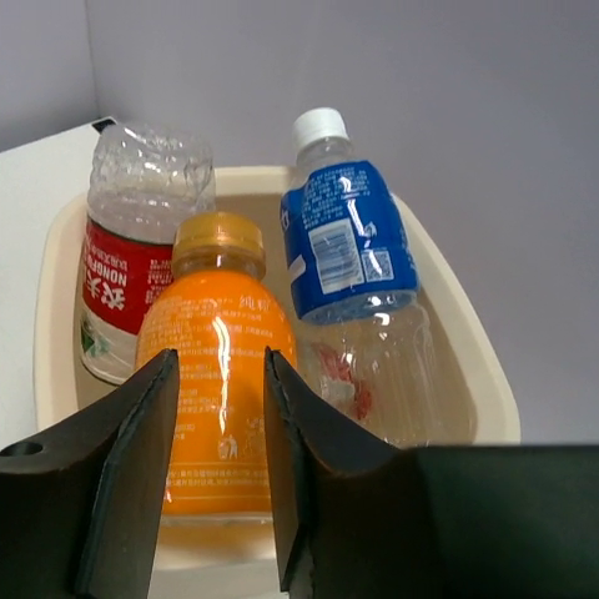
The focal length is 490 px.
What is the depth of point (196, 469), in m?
0.145
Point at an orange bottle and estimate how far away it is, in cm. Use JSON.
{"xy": [217, 376], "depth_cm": 15.6}
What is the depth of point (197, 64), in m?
0.546
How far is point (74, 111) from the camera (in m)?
0.753
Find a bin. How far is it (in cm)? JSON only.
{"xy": [51, 325], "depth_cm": 20.8}
